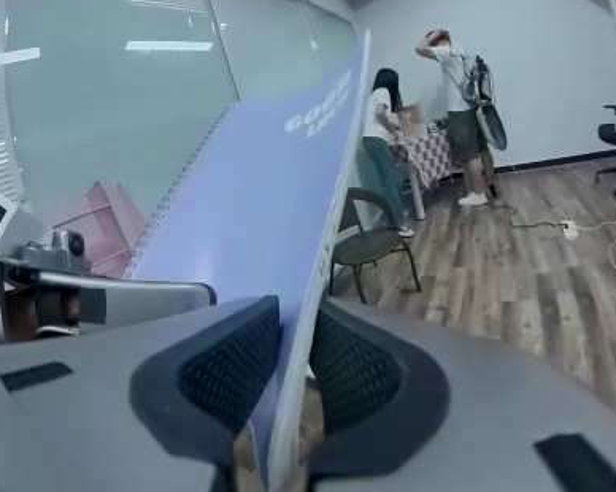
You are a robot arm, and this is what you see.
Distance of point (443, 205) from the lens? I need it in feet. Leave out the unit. 7.3
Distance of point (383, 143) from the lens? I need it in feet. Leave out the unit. 6.3
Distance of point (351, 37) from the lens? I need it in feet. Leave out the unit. 7.0
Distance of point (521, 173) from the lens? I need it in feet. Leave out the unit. 7.1
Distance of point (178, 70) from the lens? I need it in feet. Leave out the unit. 2.8
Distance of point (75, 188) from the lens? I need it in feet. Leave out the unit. 2.1
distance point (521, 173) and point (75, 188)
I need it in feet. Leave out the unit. 12.0
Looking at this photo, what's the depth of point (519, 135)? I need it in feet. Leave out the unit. 6.5
